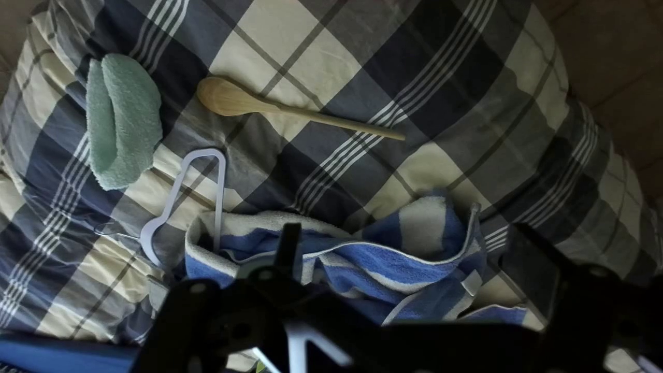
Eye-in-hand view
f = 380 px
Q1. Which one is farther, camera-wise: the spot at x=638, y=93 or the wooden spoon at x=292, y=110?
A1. The spot at x=638, y=93.

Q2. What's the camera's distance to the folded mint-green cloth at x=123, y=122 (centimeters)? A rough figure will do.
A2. Approx. 51 cm.

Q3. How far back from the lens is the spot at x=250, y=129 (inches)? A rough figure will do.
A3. Approx. 22 in.

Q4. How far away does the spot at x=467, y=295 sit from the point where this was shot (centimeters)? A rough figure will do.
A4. Approx. 63 cm.

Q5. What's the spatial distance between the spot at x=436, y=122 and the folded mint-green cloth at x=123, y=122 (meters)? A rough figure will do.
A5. Approx. 0.43 m.

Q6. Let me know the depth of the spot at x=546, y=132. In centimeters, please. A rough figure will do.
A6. Approx. 58 cm.

